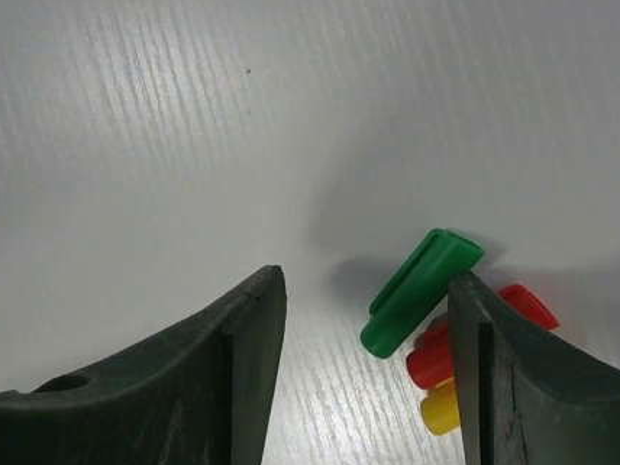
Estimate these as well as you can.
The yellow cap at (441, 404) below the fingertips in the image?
Yes

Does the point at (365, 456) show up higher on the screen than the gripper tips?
No

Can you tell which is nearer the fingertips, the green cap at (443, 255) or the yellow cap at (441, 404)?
The green cap

